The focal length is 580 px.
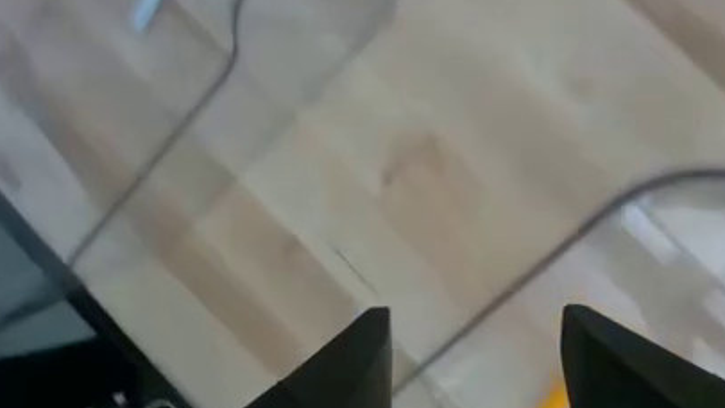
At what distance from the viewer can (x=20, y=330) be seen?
15.62 inches

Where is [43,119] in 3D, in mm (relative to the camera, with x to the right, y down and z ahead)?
(-185, -49, 369)

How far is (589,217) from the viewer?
0.228 meters

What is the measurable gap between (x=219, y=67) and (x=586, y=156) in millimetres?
182

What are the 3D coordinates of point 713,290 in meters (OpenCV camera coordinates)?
(0.136, 0.033, 0.210)

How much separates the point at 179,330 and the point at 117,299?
4.9 centimetres

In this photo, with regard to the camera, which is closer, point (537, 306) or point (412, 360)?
point (537, 306)

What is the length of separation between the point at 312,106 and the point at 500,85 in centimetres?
9.1

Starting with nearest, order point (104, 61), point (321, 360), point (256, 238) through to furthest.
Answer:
1. point (321, 360)
2. point (256, 238)
3. point (104, 61)

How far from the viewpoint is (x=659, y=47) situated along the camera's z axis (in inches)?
8.08

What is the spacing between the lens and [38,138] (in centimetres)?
37.5

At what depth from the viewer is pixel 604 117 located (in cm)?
21.9

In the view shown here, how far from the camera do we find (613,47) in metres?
0.213

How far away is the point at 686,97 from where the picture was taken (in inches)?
8.02

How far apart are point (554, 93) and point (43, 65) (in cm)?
29.1

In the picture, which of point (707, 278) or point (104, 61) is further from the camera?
point (104, 61)

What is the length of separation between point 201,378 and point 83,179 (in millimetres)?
136

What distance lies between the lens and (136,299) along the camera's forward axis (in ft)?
1.195

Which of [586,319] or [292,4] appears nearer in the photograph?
[586,319]

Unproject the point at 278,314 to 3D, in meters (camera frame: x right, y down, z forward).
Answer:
(-0.044, 0.059, 0.315)

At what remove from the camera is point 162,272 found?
349mm

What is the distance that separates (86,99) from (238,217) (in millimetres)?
116

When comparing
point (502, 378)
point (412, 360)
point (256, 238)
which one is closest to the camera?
point (502, 378)
